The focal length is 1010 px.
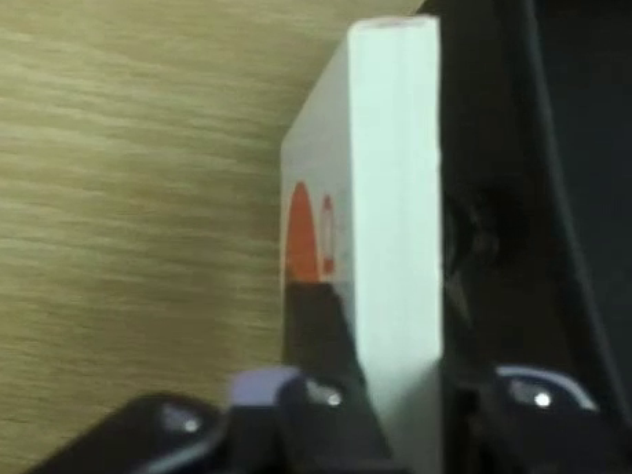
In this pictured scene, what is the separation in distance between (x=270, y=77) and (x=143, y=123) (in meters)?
0.037

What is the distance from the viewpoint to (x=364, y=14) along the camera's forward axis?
11.04 inches

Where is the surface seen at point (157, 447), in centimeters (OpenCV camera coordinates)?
(-1.8, 2.4, 11.3)

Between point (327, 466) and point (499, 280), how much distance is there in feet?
0.485

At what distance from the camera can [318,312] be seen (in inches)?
6.19

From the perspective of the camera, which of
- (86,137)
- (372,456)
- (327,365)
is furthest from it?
(86,137)

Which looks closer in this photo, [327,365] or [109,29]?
[327,365]

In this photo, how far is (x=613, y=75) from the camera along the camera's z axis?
0.286 m

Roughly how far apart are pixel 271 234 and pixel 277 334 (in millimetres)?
26

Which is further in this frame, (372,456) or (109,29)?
(109,29)

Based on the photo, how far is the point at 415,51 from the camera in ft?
0.496

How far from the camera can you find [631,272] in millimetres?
278

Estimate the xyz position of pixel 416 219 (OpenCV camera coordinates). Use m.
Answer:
(0.014, -0.003, 0.151)

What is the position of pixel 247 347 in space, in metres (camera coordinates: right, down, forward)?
(-0.018, 0.028, 0.257)

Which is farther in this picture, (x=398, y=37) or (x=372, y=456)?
(x=398, y=37)

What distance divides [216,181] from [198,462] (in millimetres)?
156

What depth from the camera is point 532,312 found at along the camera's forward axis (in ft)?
0.763

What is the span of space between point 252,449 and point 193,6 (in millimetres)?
173

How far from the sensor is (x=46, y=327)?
9.74 inches

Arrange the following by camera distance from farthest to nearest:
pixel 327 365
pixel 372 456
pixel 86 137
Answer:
pixel 86 137
pixel 327 365
pixel 372 456

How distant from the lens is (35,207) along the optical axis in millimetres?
252

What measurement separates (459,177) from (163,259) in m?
0.078

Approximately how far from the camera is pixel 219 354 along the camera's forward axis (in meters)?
0.256
